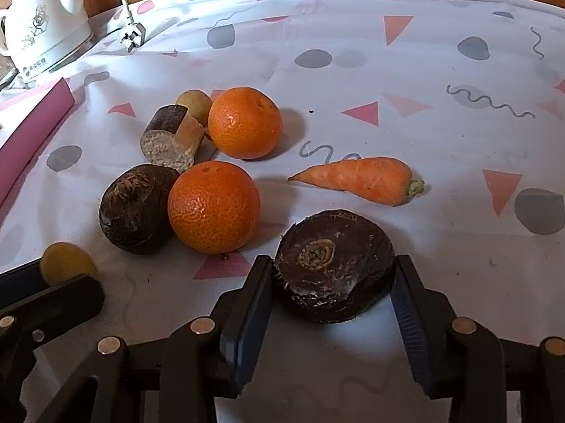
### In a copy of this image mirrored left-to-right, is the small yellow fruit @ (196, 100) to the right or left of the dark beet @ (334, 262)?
right

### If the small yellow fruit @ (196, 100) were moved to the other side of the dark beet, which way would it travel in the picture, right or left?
right

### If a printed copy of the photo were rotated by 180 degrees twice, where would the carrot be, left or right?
right

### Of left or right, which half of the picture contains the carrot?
right

